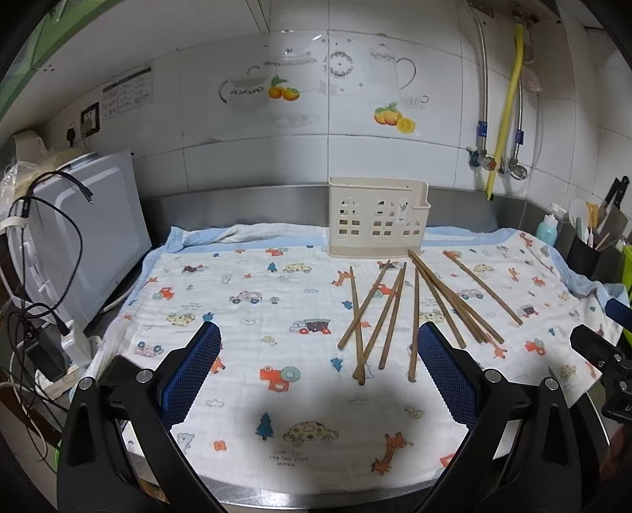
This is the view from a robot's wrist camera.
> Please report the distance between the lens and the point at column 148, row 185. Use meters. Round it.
Estimated at 0.49 meters.
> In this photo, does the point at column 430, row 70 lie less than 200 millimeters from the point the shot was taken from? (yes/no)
No
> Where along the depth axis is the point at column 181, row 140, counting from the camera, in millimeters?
It's roughly 447 millimeters from the lens.
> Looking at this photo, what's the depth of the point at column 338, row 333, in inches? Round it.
12 inches.
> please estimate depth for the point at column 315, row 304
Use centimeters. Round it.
36 centimeters from the camera.
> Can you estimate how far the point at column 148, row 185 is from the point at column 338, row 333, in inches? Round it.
22 inches or so.
